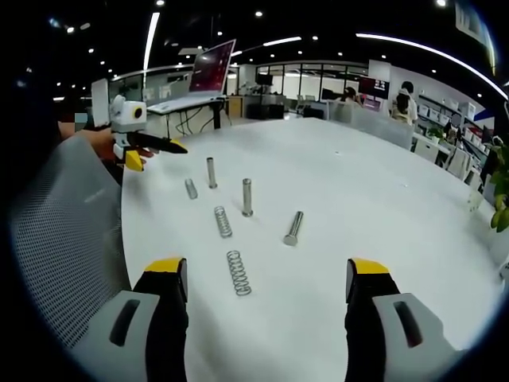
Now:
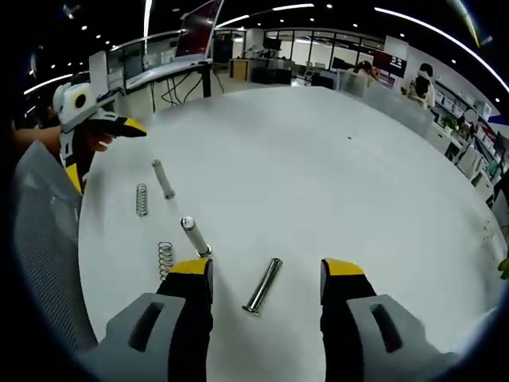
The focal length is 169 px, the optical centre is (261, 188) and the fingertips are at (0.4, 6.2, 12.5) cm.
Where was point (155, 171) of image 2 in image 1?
[207, 165]
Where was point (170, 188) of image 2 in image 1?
[214, 181]
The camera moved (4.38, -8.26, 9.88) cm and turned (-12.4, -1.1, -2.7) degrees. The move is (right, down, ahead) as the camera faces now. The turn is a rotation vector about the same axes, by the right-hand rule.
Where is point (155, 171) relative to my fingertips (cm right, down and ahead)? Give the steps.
In image 1: (207, 165)
Lens distortion: too large to triangulate
Estimated depth ≈ 17.4 cm
Right of the camera ≈ -12.7 cm
Down from the camera ≈ -2.0 cm
Offset = (right, down, depth) - fingertips = (-12.7, -2.0, 17.4) - (0.4, 6.2, 12.5) = (-13.1, -8.2, 4.9) cm
If I closed now, would that point be between the fingertips? no
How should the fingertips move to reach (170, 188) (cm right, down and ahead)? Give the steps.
In image 1: (214, 181)
Lens distortion: too large to triangulate
Estimated depth ≈ 20.6 cm
Right of the camera ≈ -12.3 cm
Down from the camera ≈ 0.0 cm
Offset = (right, down, depth) - fingertips = (-12.3, 0.0, 20.6) - (0.4, 6.2, 12.5) = (-12.7, -6.2, 8.1) cm
If I closed now, would that point be between the fingertips? no
